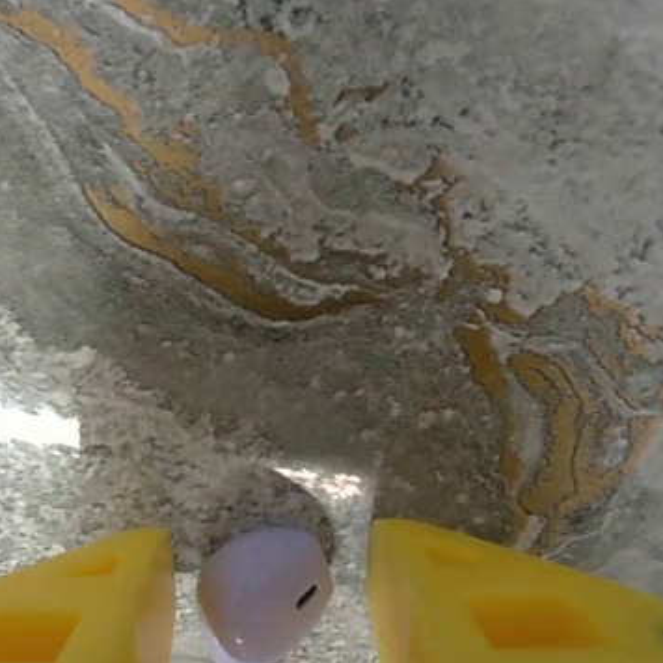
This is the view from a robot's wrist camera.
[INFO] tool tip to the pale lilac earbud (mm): 6
